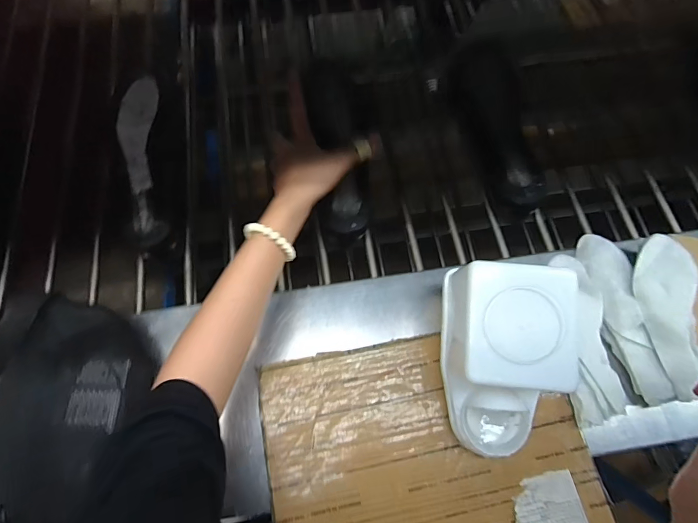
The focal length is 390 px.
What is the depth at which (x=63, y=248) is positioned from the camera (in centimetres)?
56.1

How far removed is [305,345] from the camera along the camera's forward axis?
1.529 feet

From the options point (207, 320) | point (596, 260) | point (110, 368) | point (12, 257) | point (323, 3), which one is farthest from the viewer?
point (323, 3)

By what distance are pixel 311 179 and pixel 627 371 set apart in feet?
1.36

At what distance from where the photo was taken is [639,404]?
45.1 cm

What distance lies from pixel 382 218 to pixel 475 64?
343 millimetres

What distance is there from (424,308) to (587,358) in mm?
186

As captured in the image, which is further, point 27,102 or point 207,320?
point 27,102

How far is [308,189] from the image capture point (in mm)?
398

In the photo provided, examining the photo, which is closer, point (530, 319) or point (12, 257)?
point (530, 319)

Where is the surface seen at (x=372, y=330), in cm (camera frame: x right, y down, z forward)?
(2.7, 8.3, 47.0)

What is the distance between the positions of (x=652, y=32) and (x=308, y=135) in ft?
2.87

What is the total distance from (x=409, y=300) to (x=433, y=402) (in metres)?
0.12

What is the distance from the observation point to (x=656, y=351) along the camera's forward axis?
1.427 feet

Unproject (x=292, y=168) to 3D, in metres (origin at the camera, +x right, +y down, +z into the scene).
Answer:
(-0.059, -0.096, 0.405)

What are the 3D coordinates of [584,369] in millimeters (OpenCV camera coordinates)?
(258, 119, 438)

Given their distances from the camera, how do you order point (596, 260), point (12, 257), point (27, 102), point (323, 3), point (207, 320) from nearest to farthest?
1. point (207, 320)
2. point (596, 260)
3. point (12, 257)
4. point (27, 102)
5. point (323, 3)

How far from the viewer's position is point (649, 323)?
43.9 centimetres

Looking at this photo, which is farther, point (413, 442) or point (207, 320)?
point (413, 442)

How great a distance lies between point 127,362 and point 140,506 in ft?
0.70

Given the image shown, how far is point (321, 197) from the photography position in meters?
0.41

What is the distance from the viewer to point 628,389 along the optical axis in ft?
1.49

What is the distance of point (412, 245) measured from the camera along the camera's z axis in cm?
56.1
